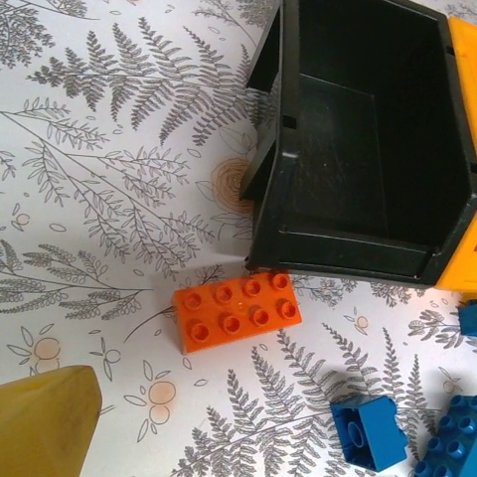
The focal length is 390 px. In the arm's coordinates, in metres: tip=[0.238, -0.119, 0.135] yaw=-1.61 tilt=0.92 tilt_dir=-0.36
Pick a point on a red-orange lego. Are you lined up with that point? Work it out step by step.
Red-orange lego: at (224, 312)
Spot straight below the gripper: (199, 394)
Gap right in the image ≈ 0.006 m
Gap up in the image ≈ 0.038 m
Image right, in the arm's axes = (cos(yaw), sin(yaw)) = (cos(-1.61), sin(-1.61)) = (-0.039, -0.999)
Image up, in the arm's axes = (-sin(yaw), cos(yaw)) = (0.999, -0.039)
Move = gap right * image right + gap up * image up = 0.006 * (-0.039, -0.999) + 0.038 * (0.999, -0.039) = (0.038, -0.007) m
New position = tip + move = (0.238, -0.119) + (0.038, -0.007) = (0.276, -0.126) m
Length of the move = sqrt(0.038^2 + (-0.007)^2) = 0.039 m
Lined up (within 0.02 m)? 0.039 >= 0.02, so no
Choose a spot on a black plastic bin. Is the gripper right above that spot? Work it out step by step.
Black plastic bin: at (363, 181)
Spot straight below the gripper: (199, 394)
Gap right in the image ≈ 0.107 m
Gap up in the image ≈ 0.146 m
Image right, in the arm's axes = (cos(yaw), sin(yaw)) = (cos(-1.61), sin(-1.61)) = (-0.039, -0.999)
Image up, in the arm's axes = (-sin(yaw), cos(yaw)) = (0.999, -0.039)
Move = gap right * image right + gap up * image up = 0.107 * (-0.039, -0.999) + 0.146 * (0.999, -0.039) = (0.142, -0.113) m
New position = tip + move = (0.238, -0.119) + (0.142, -0.113) = (0.380, -0.232) m
Length of the move = sqrt(0.142^2 + (-0.113)^2) = 0.181 m
Lined up (within 0.02 m)? 0.181 >= 0.02, so no
